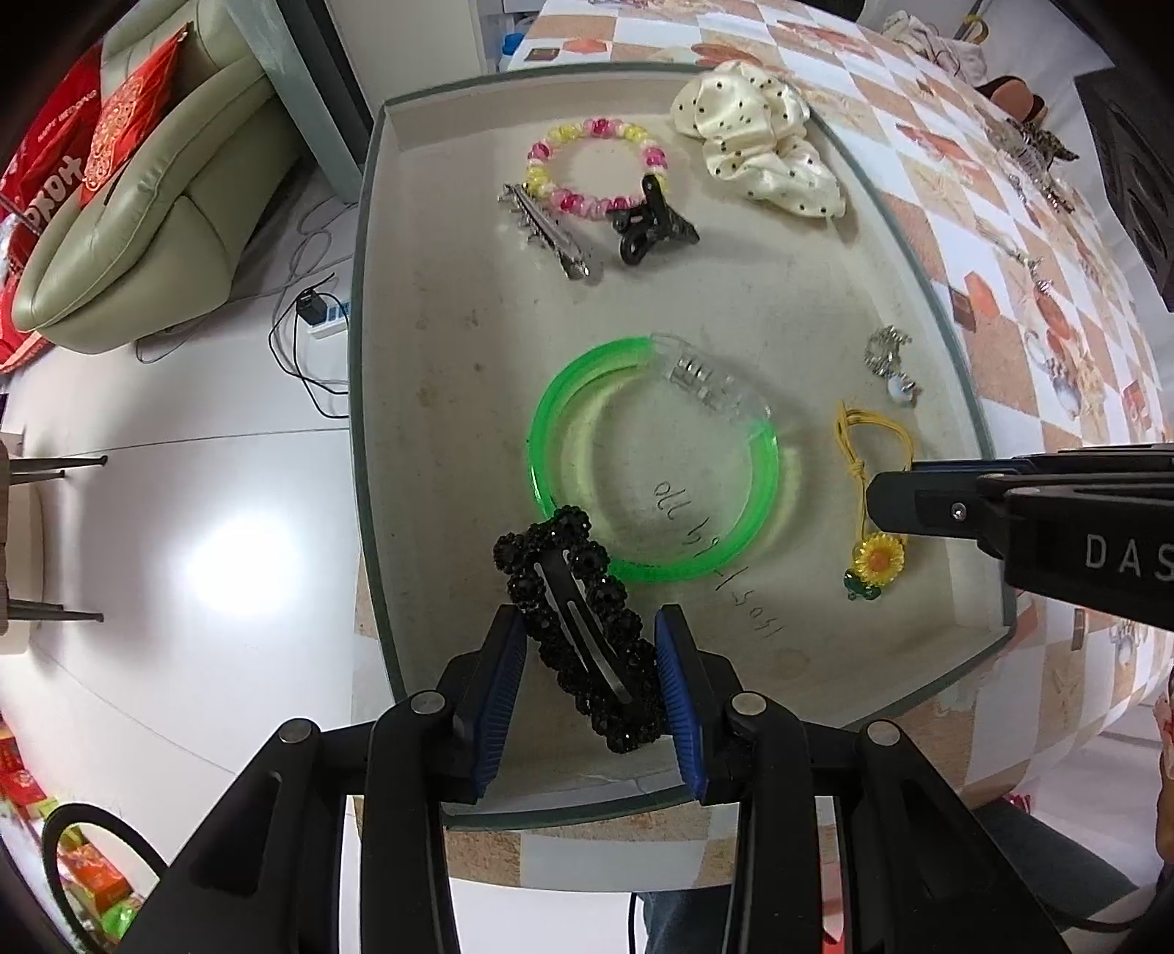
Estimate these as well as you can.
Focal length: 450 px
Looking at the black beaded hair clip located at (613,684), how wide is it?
I'd estimate 1.1 inches.
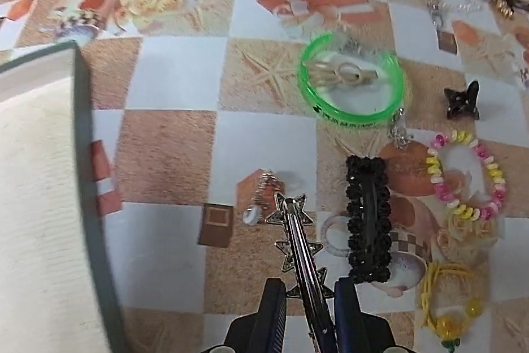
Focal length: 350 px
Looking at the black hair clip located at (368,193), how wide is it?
I'd estimate 1.0 inches.
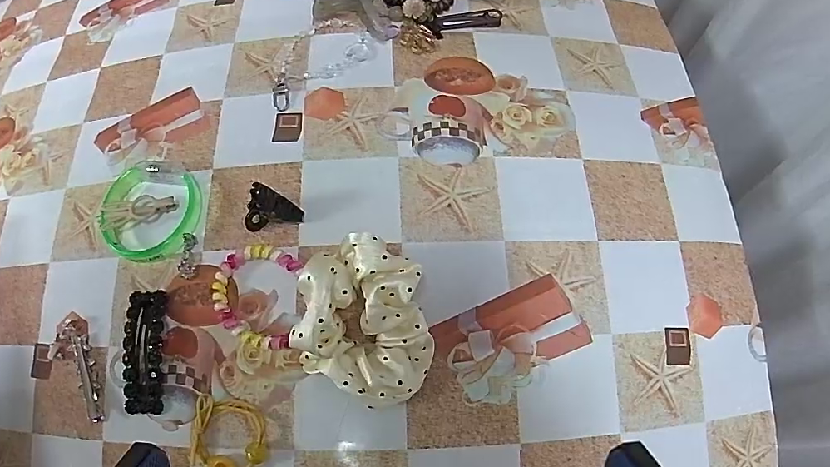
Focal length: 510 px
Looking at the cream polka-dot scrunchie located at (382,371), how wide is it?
I'd estimate 3.5 inches.
